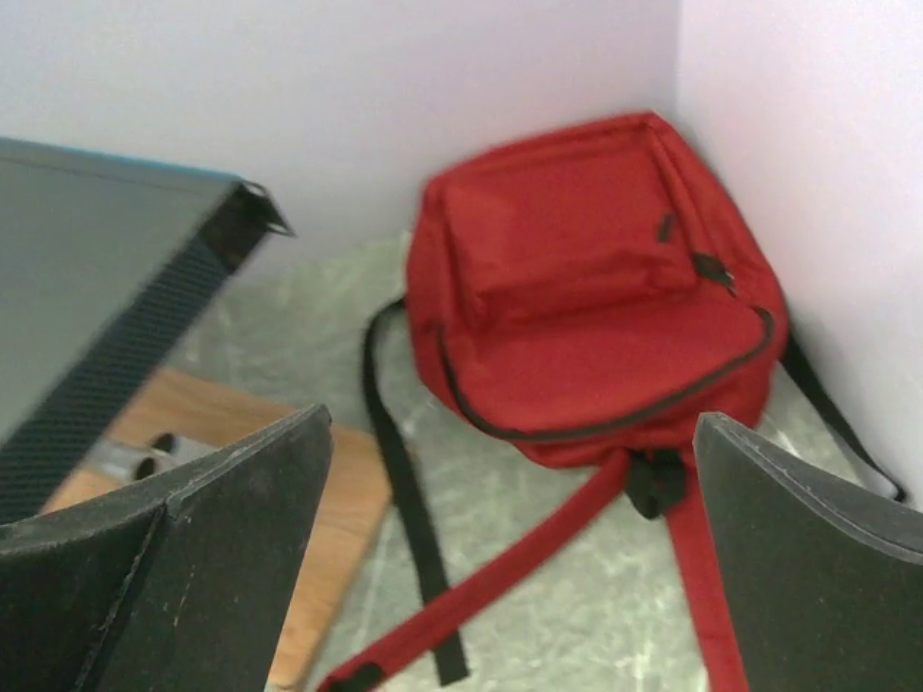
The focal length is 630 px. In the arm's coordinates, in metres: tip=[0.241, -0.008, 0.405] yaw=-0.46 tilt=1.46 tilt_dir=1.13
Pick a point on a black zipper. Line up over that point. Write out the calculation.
Black zipper: pixel (566, 433)
Going straight down, the gripper lands at: (614, 655)
Error right in the image: about -0.025 m
Error up in the image: about 0.154 m
Image right, in the arm's axes = (cos(yaw), sin(yaw)) = (cos(-0.46), sin(-0.46)) = (0.896, -0.444)
Image up, in the arm's axes = (-sin(yaw), cos(yaw)) = (0.444, 0.896)
Move = error right * image right + error up * image up = -0.025 * (0.896, -0.444) + 0.154 * (0.444, 0.896) = (0.046, 0.149) m
Target = tip + move = (0.241, -0.008) + (0.046, 0.149) = (0.287, 0.141) m
Length of the move = sqrt(0.046^2 + 0.149^2) = 0.156 m
Lined up before the move (within 0.02 m)? 0.156 >= 0.02, so no
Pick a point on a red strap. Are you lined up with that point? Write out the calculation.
Red strap: pixel (456, 606)
Going straight down, the gripper lands at: (614, 655)
Error right in the image: about -0.125 m
Error up in the image: about 0.036 m
Image right, in the arm's axes = (cos(yaw), sin(yaw)) = (cos(-0.46), sin(-0.46)) = (0.896, -0.444)
Image up, in the arm's axes = (-sin(yaw), cos(yaw)) = (0.444, 0.896)
Move = error right * image right + error up * image up = -0.125 * (0.896, -0.444) + 0.036 * (0.444, 0.896) = (-0.096, 0.088) m
Target = tip + move = (0.241, -0.008) + (-0.096, 0.088) = (0.145, 0.080) m
Length of the move = sqrt((-0.096)^2 + 0.088^2) = 0.130 m
Lined up (within 0.02 m)? 0.130 >= 0.02, so no
